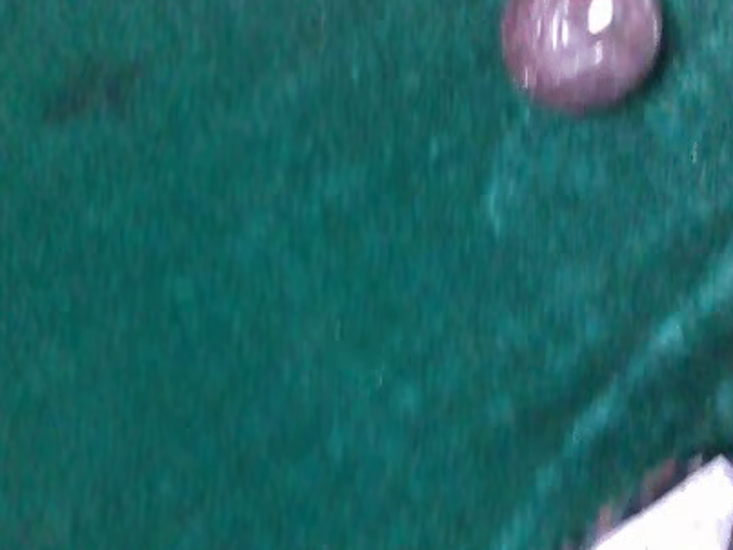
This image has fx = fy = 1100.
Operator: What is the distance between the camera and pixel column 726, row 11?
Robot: approximately 467 millimeters
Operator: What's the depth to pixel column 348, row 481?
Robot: approximately 442 millimeters
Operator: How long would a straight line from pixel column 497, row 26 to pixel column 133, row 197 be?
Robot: approximately 165 millimeters
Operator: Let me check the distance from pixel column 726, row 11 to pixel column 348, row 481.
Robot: approximately 247 millimeters
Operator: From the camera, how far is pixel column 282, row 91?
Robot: approximately 451 millimeters
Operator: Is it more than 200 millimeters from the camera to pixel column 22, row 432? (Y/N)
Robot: Y
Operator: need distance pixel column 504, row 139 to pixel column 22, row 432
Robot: approximately 228 millimeters
